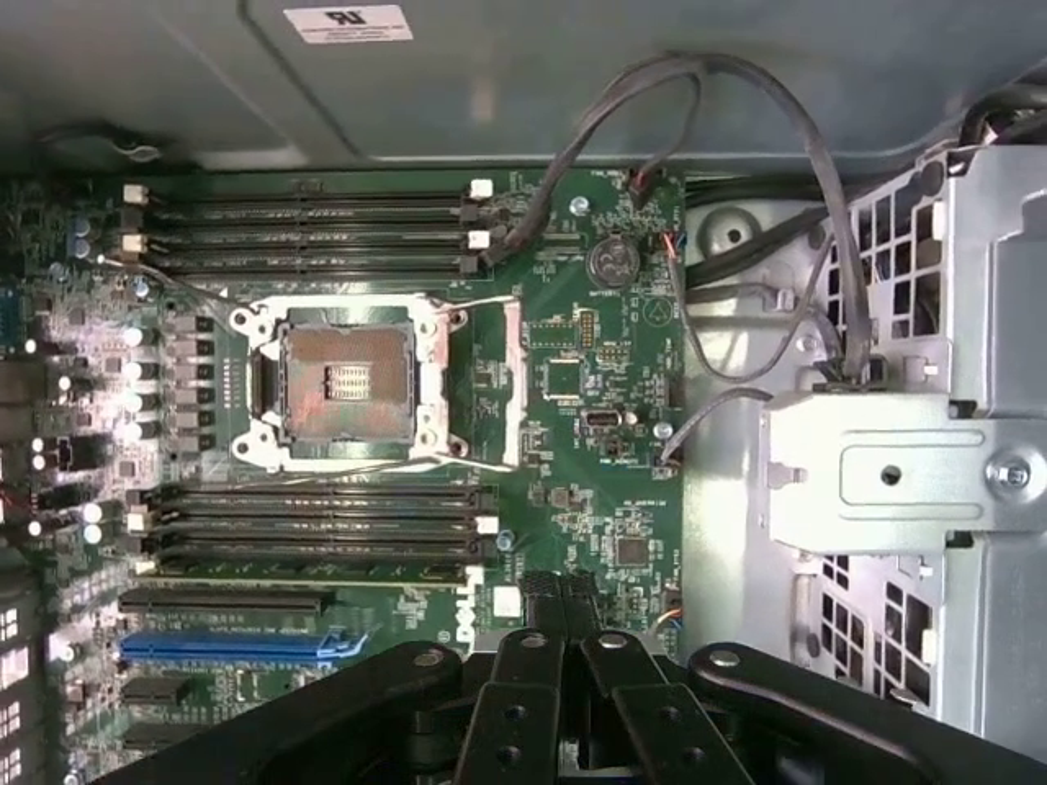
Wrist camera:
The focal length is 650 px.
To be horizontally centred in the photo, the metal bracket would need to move left.
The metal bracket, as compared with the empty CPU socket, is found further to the right in the image.
